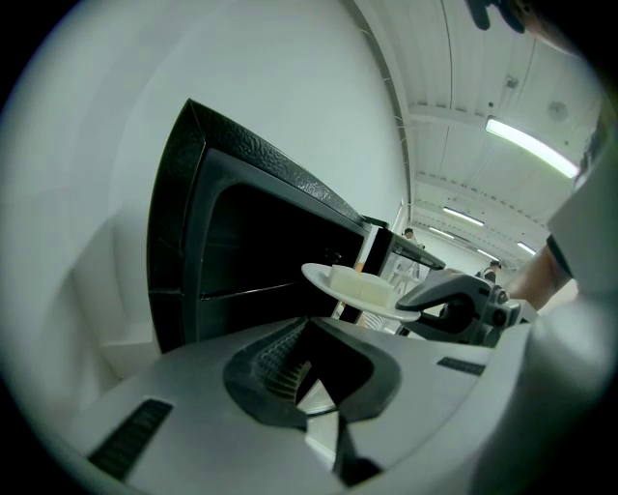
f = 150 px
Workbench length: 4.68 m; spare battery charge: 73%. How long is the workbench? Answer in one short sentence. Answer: The workbench is 4.68 m long.
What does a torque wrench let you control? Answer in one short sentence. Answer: It lets you control how tightly a bolt or nut is turned.
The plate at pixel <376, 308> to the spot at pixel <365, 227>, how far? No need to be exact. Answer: 20 cm
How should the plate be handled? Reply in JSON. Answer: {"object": "plate", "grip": "pinch the rim", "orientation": "keep level", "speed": "slow", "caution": "don't let the item on top slide off"}
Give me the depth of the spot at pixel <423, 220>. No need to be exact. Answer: 425 cm
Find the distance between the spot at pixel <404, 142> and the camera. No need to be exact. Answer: 188 cm
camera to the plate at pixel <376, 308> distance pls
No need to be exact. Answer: 13 cm
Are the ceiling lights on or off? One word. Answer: On
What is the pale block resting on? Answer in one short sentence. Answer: The pale block is resting on a white plate.
